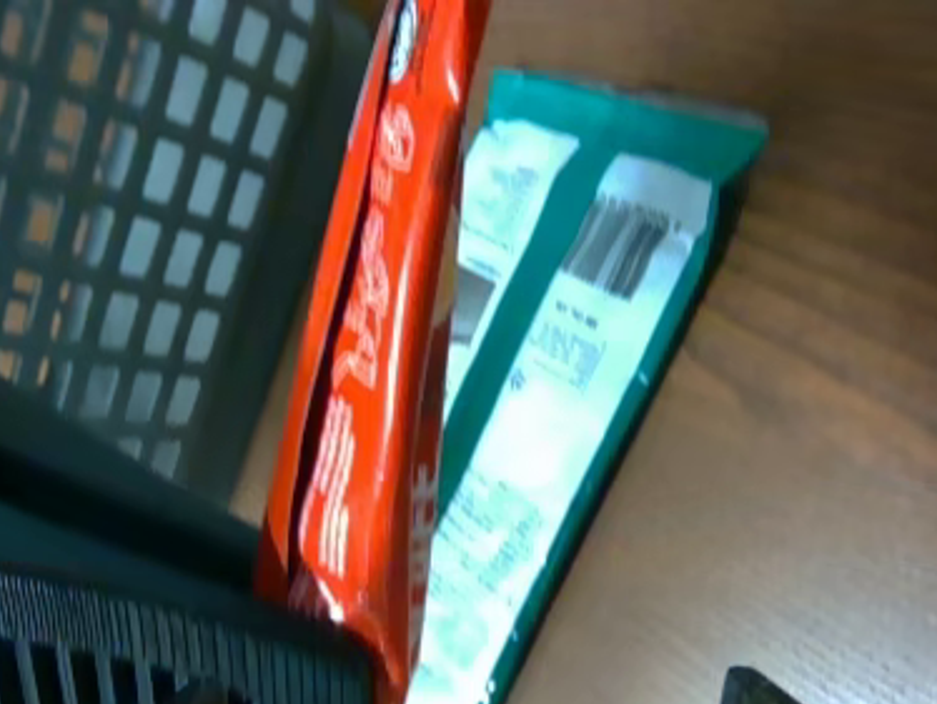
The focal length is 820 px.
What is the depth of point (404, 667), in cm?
11.1
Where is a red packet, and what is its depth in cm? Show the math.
Position in the image: (349, 524)
Edges: (283, 434), (437, 453)
Apparent size = sqrt((437 - 283)^2 + (453 - 434)^2) = 155 px
Actual size ≈ 2.0 cm
Depth = focal length * actual size / apparent size = 820 * 2.0 / 155 = 10.6 cm
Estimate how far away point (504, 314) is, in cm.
31.4
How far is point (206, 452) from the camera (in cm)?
44.9
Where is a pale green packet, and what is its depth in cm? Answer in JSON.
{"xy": [605, 174], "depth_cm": 29.1}
